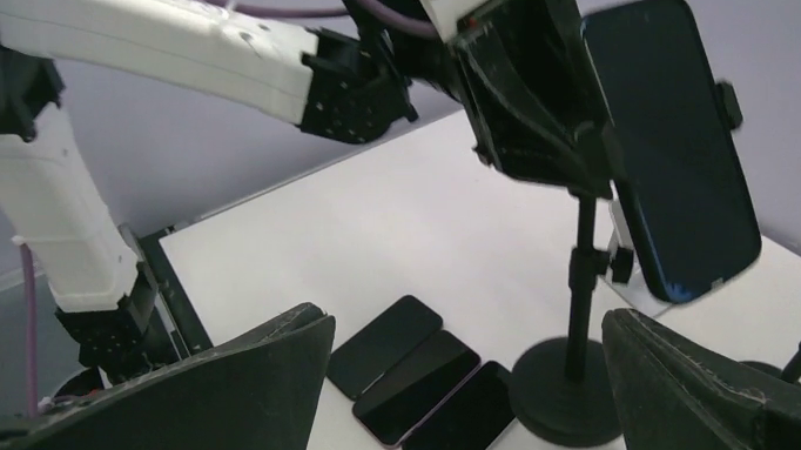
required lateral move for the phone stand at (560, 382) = right
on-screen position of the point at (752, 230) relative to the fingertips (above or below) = above
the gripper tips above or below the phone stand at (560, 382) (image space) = above
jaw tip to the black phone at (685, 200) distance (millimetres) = 155
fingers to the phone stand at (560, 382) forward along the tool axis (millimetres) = 108
